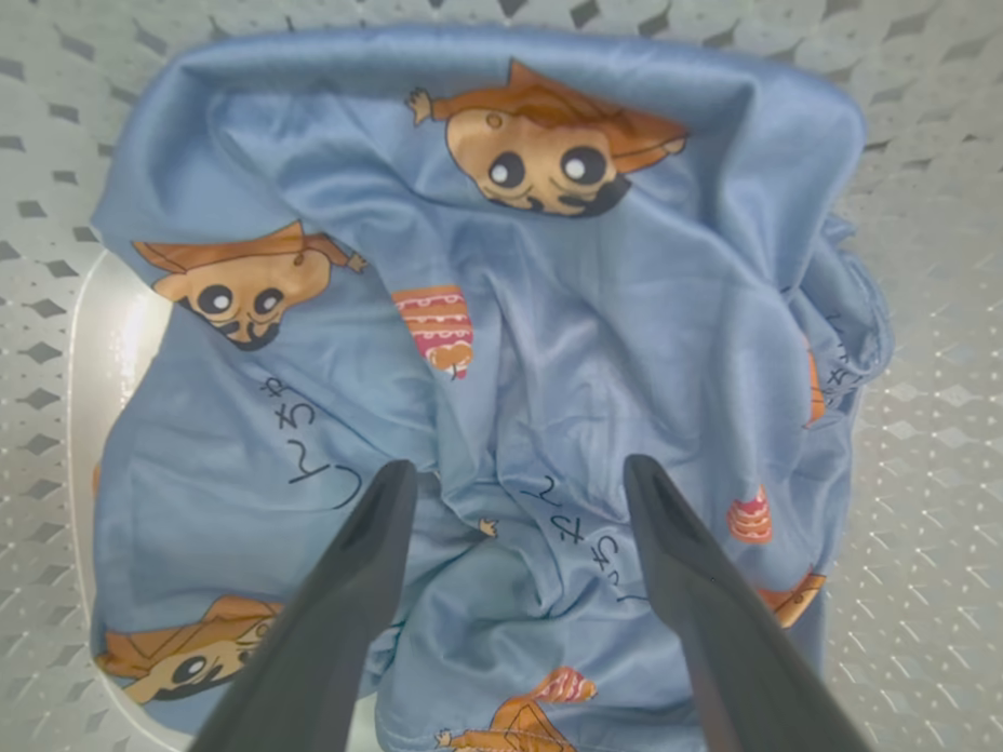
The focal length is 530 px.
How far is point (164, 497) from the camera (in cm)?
12.6
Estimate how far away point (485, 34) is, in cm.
9.4
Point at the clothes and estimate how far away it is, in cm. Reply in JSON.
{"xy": [522, 323], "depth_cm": 12.0}
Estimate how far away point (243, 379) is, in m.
0.130
